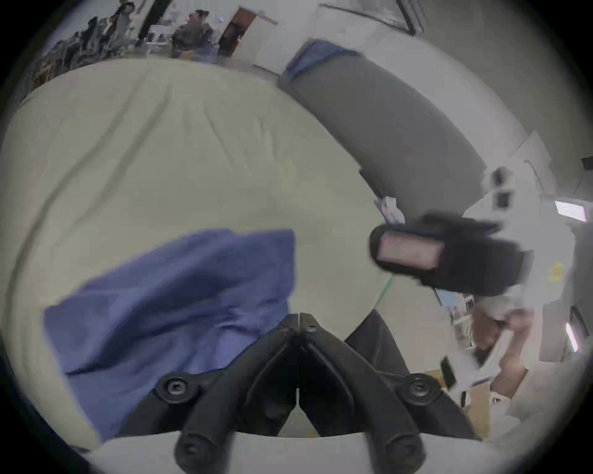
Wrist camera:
The distance from the camera to the point at x=303, y=268 is 11.0 inches.
The image puts the point at x=401, y=148 at a depth of 24.6 inches.
The distance from the camera to the point at x=242, y=300 is 7.8 inches.
In camera coordinates, the point at x=251, y=214 has a depth of 10.8 inches.
Out of the point at x=170, y=282 and the point at x=402, y=133, the one further from the camera is the point at x=402, y=133.
The depth at the point at x=410, y=113 is 21.5 inches.
